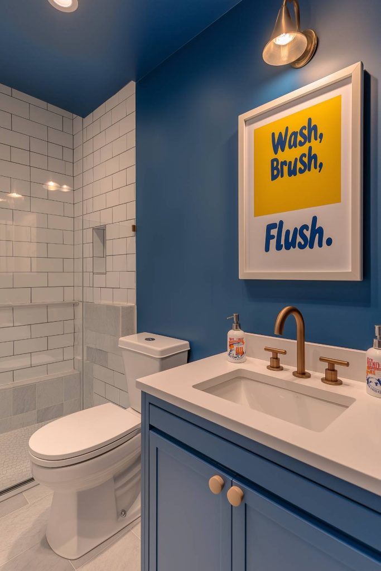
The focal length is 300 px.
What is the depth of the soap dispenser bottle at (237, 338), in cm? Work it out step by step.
Edge pixels: (236, 313), (236, 362)
Real span ≈ 20.3 cm
Span in the image = 362 − 313 = 49 px
Depth = focal length × real span ÷ span in the image = 300 × 20.3 ÷ 49 = 124.3 cm
